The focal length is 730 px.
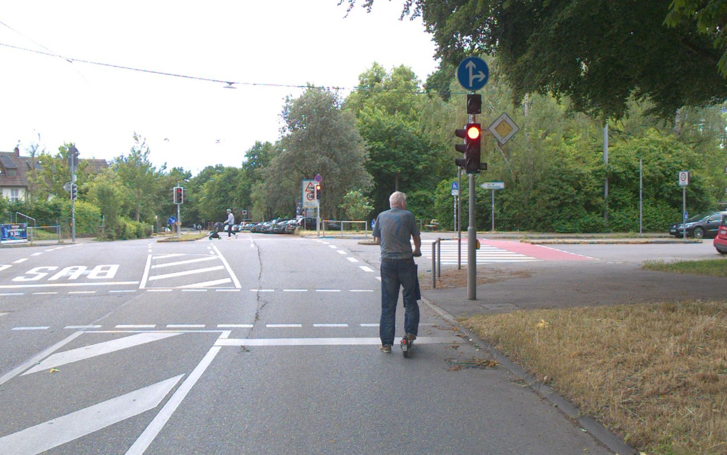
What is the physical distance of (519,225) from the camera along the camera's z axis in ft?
148

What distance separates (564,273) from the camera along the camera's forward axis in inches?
726

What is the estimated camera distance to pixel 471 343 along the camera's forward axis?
920 cm

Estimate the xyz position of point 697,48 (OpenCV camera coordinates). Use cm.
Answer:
(713, -364, 1551)

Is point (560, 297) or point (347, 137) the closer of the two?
point (560, 297)

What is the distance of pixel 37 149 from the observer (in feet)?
249

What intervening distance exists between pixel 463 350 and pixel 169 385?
3669mm

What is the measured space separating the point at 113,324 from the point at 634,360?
7223 mm

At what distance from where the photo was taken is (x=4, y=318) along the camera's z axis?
11.2m

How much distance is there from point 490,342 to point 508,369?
1135 mm

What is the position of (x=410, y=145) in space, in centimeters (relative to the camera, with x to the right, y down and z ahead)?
(406, -676, 6256)

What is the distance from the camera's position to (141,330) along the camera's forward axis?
9932 mm

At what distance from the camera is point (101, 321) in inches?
422

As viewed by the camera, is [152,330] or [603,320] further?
[152,330]

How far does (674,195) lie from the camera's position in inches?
1761

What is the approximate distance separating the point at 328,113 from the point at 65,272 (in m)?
34.4

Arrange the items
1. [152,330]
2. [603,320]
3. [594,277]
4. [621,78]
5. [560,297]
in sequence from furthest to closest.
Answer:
[621,78] → [594,277] → [560,297] → [152,330] → [603,320]

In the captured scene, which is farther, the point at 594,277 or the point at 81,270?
the point at 81,270

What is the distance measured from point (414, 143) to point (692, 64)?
151 feet

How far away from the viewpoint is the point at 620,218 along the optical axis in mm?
44169

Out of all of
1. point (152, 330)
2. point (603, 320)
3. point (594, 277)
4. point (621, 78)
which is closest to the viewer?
point (603, 320)

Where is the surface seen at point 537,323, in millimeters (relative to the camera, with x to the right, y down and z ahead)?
(2102, 1102, 8797)

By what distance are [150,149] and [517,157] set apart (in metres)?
34.1
